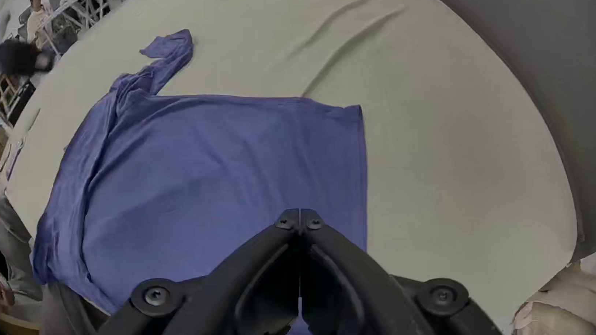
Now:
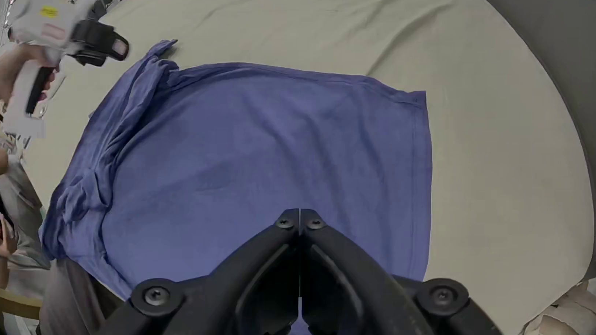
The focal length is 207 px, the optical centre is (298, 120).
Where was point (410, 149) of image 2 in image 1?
[344, 163]
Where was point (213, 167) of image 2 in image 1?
[168, 191]
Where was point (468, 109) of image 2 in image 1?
[411, 115]
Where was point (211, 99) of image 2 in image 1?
[166, 130]
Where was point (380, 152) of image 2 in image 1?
[313, 168]
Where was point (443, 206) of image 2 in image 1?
[381, 215]
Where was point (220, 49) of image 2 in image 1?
[174, 80]
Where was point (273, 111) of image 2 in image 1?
[217, 138]
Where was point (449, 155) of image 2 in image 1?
[387, 165]
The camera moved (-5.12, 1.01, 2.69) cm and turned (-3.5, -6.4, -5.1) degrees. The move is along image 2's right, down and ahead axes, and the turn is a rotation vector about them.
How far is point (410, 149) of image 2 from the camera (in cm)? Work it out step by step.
Match in image 1: (344, 163)
Lens distortion: too large to triangulate
Estimated depth ≈ 22.1 cm
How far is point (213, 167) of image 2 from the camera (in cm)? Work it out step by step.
Match in image 1: (168, 191)
Lens distortion: too large to triangulate
Estimated depth ≈ 22.0 cm
